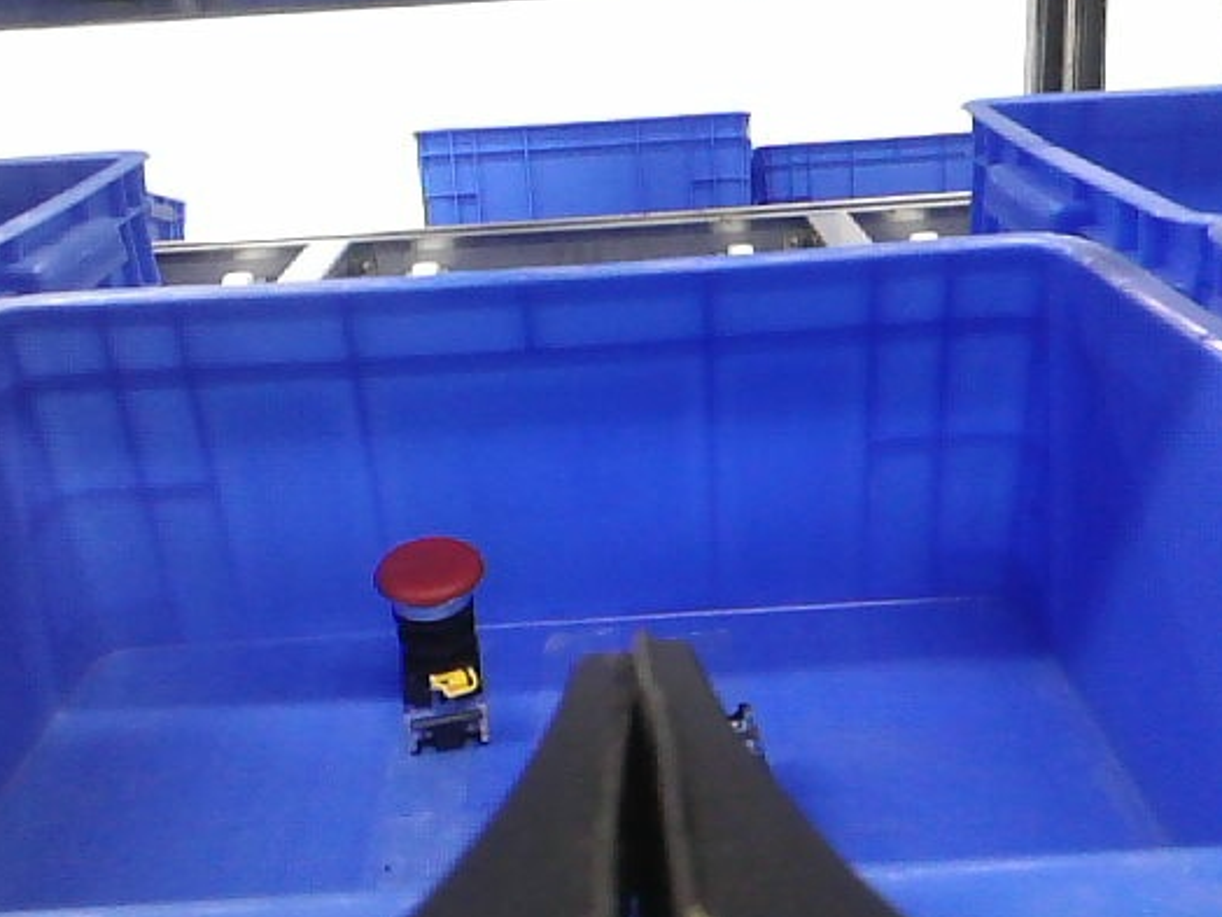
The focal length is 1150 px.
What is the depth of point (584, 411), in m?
0.457
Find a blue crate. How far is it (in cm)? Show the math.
Pixel: (518, 173)
Endpoints: (422, 179), (748, 159)
Span in the image = sqrt((748 - 422)^2 + (179 - 159)^2) = 327 px
True span ≈ 41.6 cm
Depth = focal length * true span / span in the image = 1150 * 41.6 / 327 = 146.3 cm
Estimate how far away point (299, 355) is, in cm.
44.6
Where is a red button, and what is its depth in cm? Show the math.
Pixel: (430, 570)
Endpoints: (376, 571), (483, 571)
Span in the image = 483 - 376 = 107 px
True span ≈ 3.8 cm
Depth = focal length * true span / span in the image = 1150 * 3.8 / 107 = 40.8 cm
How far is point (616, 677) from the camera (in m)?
0.104
